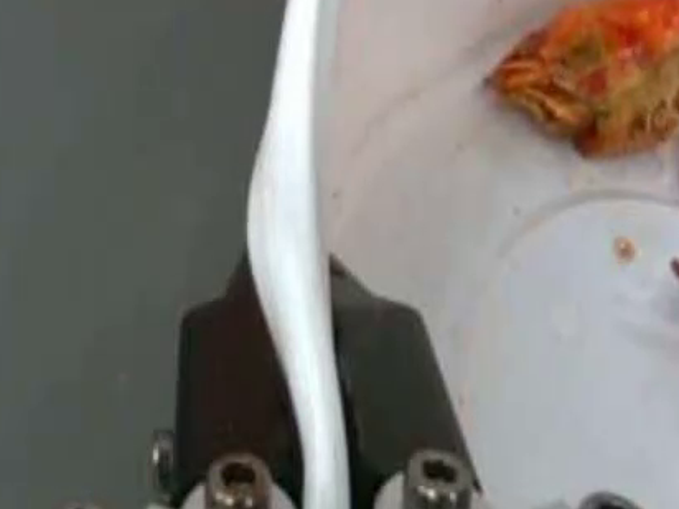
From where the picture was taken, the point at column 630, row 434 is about 7.4 inches away.
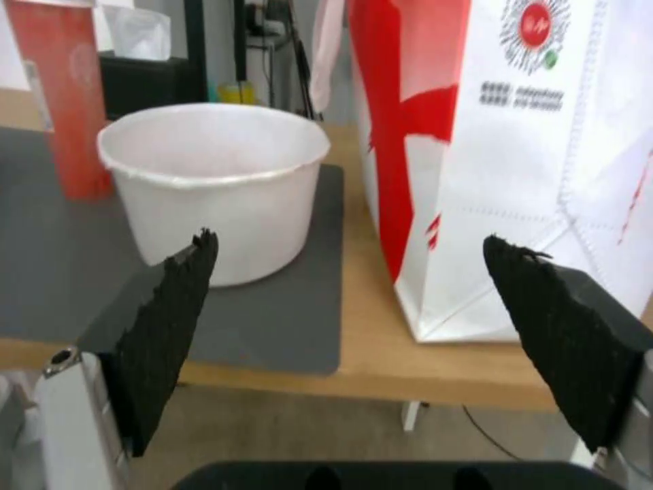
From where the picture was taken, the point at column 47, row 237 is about 14.1 inches away.
